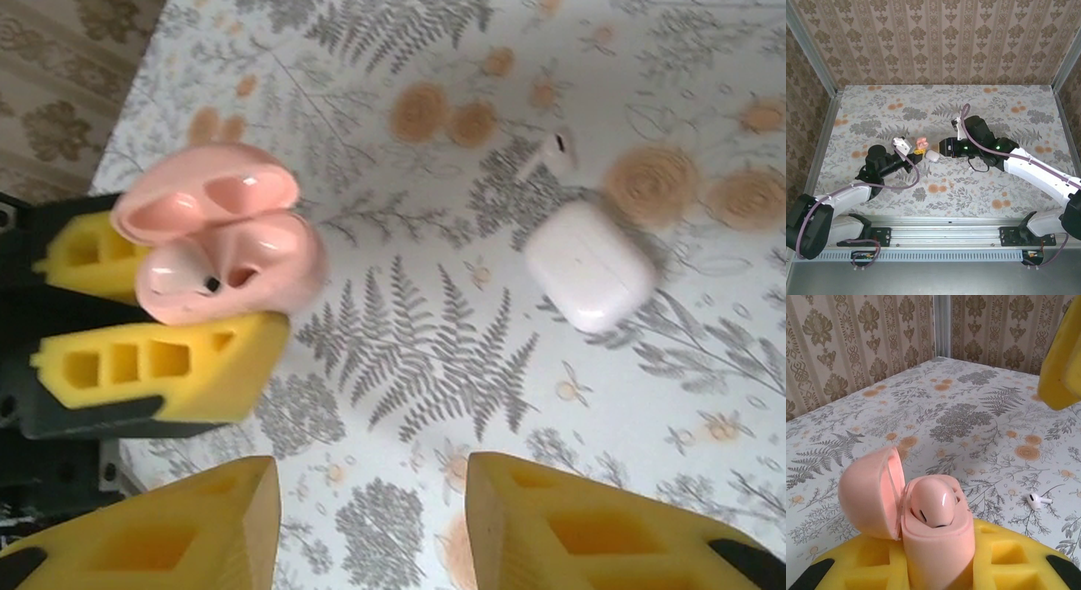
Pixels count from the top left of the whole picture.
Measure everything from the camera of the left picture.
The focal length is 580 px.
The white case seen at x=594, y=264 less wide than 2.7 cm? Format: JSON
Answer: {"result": false}
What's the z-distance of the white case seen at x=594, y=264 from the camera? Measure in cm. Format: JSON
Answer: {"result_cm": 25.8}
